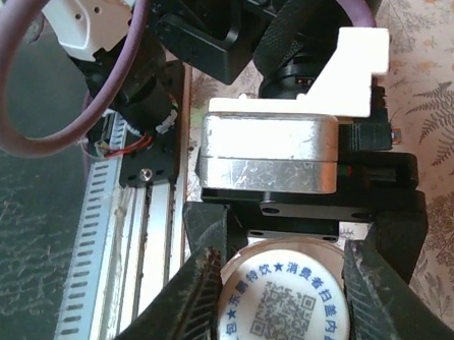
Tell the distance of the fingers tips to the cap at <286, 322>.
14mm
